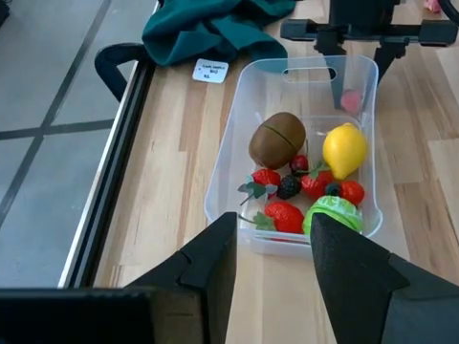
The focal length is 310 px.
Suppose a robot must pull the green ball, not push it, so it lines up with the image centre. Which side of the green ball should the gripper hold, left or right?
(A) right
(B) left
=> B
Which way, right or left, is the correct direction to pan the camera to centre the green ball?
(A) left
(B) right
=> B
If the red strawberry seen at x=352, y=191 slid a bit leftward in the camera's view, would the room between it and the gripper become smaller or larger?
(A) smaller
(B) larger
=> A
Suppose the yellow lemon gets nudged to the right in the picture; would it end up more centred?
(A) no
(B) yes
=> A
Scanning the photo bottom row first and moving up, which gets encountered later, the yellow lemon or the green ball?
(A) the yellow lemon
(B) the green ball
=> A
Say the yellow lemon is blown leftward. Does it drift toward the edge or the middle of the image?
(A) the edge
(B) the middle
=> B
